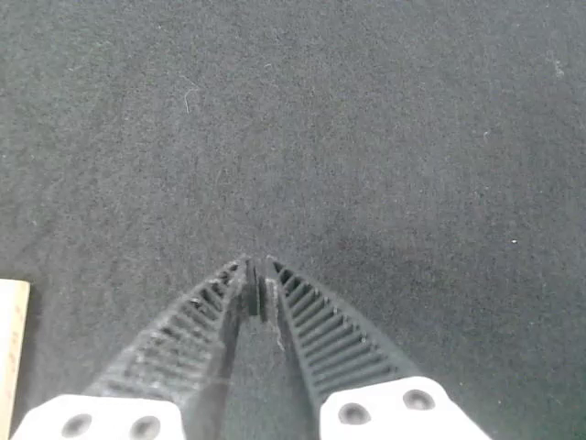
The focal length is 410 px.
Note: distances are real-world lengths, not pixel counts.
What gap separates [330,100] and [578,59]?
11.5 centimetres

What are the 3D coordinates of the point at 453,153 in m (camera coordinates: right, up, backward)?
(0.070, 0.025, -0.175)

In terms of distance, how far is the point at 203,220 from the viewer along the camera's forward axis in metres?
0.166

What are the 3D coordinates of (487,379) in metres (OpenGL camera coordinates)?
(0.075, -0.062, -0.156)

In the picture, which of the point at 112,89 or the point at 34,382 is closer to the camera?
the point at 34,382

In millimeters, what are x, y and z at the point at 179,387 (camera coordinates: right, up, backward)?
(-20, -33, -79)

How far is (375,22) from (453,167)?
0.074 metres

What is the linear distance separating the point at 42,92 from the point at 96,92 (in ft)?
0.073

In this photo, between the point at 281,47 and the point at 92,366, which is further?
the point at 281,47

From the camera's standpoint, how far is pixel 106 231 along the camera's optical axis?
16.4cm

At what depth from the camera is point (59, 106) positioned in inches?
6.82

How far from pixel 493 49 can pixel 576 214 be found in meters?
0.079

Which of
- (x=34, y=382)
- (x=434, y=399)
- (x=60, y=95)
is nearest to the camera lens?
(x=434, y=399)

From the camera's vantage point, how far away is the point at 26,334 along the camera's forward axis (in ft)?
0.509

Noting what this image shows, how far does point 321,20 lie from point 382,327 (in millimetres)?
134

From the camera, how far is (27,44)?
17.9 cm

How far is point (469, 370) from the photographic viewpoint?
157 millimetres

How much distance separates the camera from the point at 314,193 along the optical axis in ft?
0.555

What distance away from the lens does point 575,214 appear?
0.562ft

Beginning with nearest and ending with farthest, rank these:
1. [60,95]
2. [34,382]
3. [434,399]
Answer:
[434,399] → [34,382] → [60,95]

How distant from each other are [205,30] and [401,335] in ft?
0.496

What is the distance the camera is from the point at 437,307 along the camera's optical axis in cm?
16.1

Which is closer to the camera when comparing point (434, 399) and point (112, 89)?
point (434, 399)
